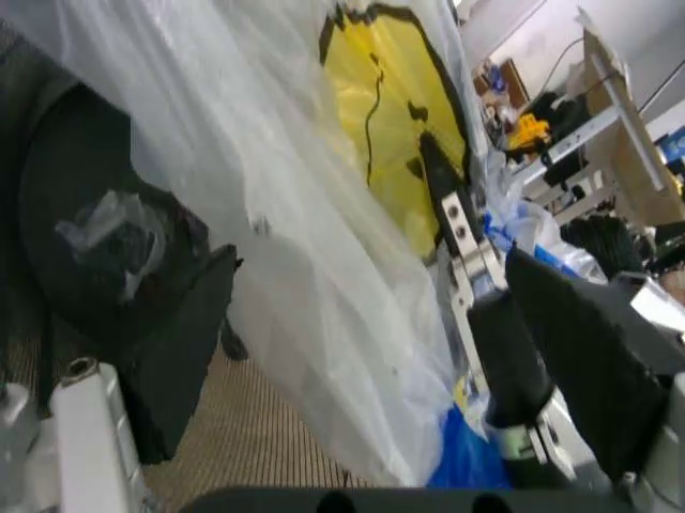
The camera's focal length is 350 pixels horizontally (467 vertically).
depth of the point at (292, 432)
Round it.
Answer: 0.60 m.
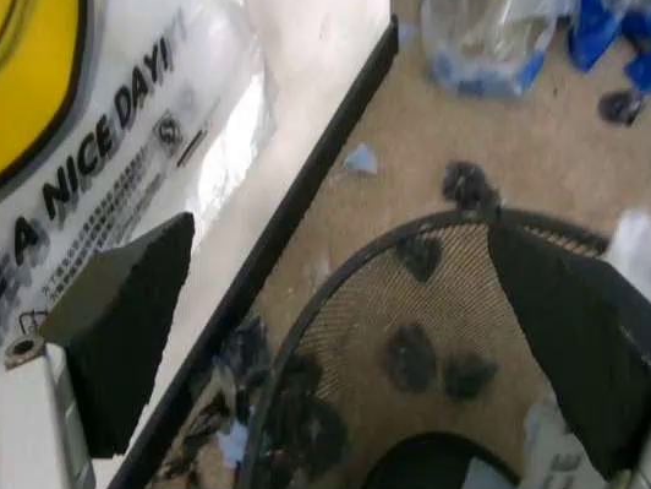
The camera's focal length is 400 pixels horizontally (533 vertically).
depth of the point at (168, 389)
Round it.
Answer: 0.44 m.
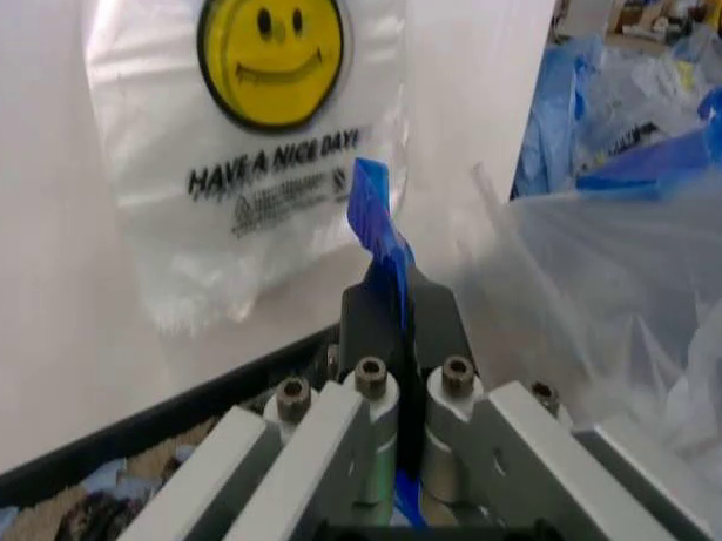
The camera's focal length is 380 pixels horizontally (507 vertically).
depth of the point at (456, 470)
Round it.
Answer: 0.08 m.
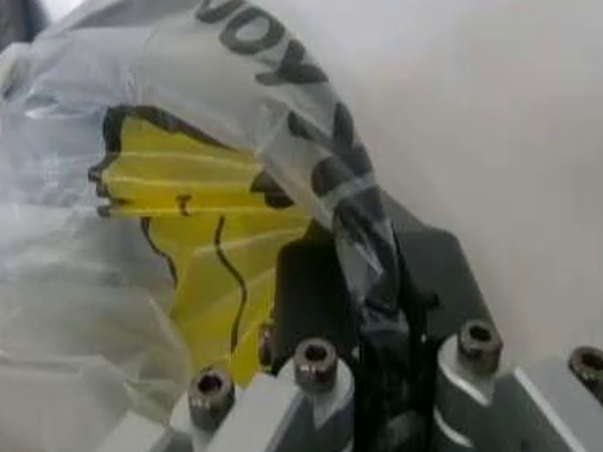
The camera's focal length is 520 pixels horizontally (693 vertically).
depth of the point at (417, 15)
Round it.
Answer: 0.35 m.
